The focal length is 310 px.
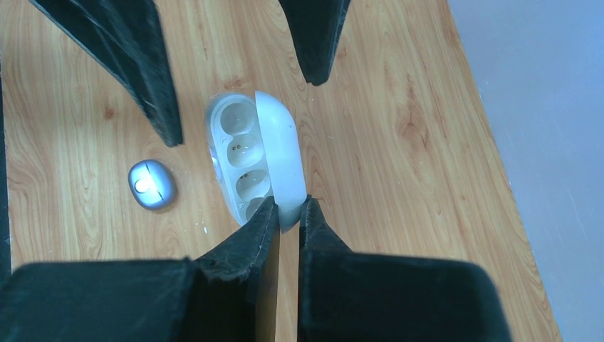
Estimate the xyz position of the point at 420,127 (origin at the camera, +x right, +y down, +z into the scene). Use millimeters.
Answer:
(199, -69, 499)

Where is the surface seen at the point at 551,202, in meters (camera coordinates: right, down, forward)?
(0.377, 0.050, 0.452)

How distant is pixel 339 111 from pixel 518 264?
0.376m

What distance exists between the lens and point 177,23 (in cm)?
44.7

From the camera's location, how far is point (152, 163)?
37.5cm

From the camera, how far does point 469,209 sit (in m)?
0.484

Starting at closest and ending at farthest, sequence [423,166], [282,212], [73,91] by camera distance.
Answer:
[282,212] < [73,91] < [423,166]

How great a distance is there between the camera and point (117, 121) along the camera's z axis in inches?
15.72

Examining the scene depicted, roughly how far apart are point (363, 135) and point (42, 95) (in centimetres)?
43.8

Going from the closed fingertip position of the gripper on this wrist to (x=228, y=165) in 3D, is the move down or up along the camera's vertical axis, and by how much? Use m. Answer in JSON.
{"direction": "up", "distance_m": 0.020}

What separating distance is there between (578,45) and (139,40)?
0.518m

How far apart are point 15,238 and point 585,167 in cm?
71.4

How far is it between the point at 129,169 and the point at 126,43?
1.132 ft

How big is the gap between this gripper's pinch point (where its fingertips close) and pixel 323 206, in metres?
0.290

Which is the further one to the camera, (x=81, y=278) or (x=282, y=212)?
(x=282, y=212)

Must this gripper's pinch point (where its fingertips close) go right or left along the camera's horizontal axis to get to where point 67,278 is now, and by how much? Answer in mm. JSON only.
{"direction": "left", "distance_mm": 19}

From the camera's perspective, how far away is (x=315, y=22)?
152 millimetres

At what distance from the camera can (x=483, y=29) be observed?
20.19 inches

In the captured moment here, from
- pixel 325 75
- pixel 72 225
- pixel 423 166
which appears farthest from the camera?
pixel 423 166

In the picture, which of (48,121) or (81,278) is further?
(48,121)

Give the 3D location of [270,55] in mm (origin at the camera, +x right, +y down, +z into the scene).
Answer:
(-44, -175, 468)

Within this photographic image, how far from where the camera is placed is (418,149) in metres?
0.489

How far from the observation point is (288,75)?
1.533 ft

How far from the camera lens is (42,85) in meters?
0.389

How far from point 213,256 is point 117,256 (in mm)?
357

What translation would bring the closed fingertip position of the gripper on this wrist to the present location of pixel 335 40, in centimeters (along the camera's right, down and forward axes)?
(2.4, -8.2, 0.4)
